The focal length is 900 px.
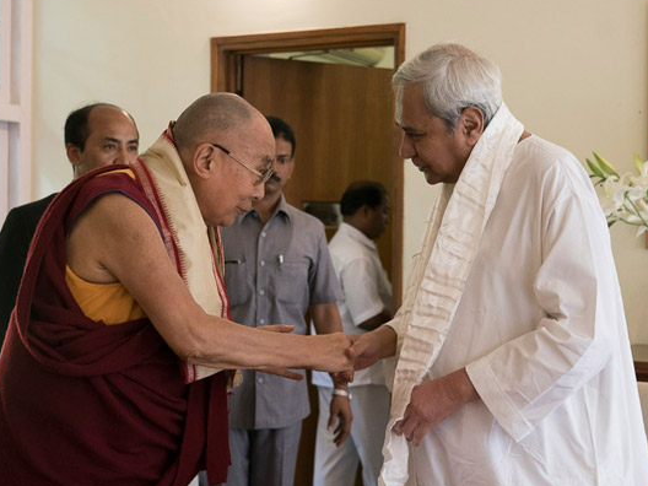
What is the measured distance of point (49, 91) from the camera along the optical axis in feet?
14.3

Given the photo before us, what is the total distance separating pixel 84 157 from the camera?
278 centimetres

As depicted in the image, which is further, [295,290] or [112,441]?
[295,290]

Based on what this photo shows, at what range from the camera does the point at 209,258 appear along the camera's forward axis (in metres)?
1.84

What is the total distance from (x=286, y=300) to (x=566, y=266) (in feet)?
5.19

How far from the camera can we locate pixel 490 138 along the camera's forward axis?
1778mm

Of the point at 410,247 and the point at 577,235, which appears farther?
the point at 410,247

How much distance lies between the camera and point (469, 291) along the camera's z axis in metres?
1.74

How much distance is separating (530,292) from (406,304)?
0.36 m

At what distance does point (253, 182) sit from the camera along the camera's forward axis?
1881mm

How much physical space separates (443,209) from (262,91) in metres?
2.42

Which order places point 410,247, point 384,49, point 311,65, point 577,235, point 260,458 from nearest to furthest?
point 577,235 < point 260,458 < point 410,247 < point 311,65 < point 384,49

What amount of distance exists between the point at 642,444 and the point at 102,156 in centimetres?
177

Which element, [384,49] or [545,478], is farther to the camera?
[384,49]

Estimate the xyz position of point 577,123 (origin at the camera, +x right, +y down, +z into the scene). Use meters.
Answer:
(0.93, -0.44, 3.32)

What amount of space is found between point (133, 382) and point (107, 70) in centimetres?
278

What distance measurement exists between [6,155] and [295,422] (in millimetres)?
2127

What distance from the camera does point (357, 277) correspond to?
3731 millimetres

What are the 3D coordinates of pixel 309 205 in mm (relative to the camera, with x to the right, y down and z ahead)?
(-71, -188, 4540)

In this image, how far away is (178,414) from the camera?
5.96 ft

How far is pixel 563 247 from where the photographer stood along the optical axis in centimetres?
162

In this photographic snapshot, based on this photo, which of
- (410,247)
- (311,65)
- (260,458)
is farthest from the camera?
(311,65)

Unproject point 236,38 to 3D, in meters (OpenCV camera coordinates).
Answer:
(-0.38, -0.89, 3.92)
